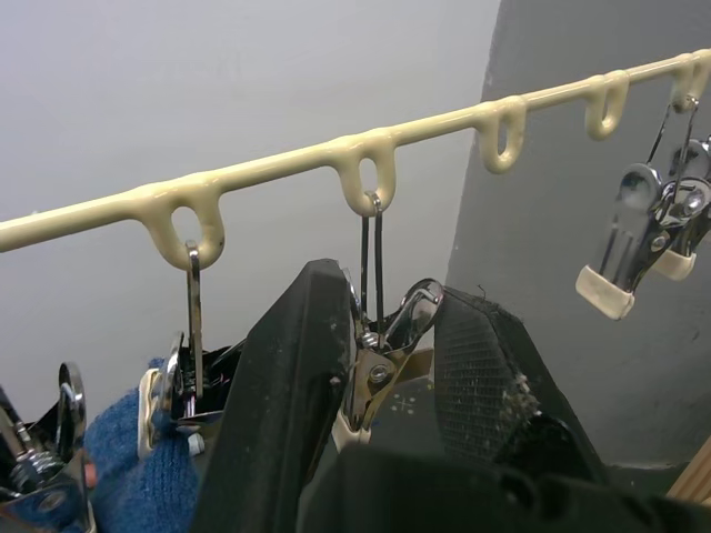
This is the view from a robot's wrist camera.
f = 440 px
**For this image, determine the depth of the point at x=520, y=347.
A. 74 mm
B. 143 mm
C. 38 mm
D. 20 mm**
A

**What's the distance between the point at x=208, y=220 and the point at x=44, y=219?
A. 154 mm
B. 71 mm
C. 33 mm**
C

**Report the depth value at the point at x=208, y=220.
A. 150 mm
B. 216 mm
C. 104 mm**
C

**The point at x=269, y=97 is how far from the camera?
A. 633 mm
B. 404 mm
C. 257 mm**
A

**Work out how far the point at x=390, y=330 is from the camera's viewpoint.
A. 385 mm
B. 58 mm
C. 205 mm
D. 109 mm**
D

